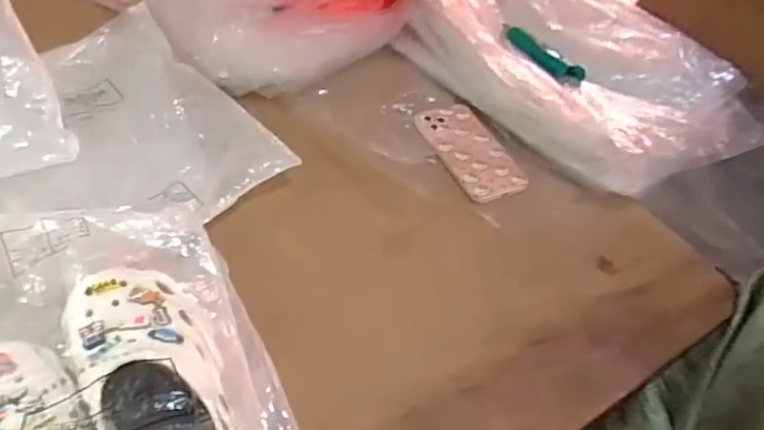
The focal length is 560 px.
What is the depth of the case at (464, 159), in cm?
72.2
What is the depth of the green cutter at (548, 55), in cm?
80.0
